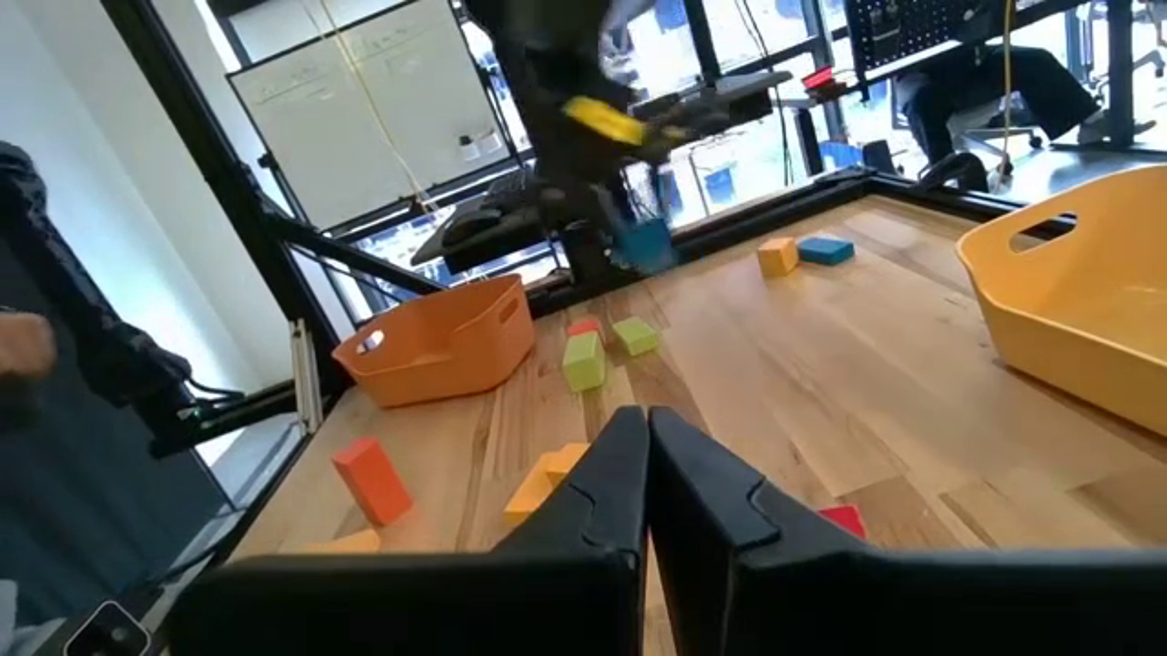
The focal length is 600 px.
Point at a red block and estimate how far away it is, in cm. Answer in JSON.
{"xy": [361, 463], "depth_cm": 43.3}
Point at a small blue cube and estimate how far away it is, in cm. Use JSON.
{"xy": [821, 252], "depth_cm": 60.1}
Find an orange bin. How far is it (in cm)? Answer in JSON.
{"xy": [484, 339], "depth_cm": 59.5}
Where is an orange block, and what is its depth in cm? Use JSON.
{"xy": [779, 248], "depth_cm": 60.8}
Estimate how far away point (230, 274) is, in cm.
302.2
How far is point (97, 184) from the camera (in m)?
2.672
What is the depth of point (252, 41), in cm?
300.7
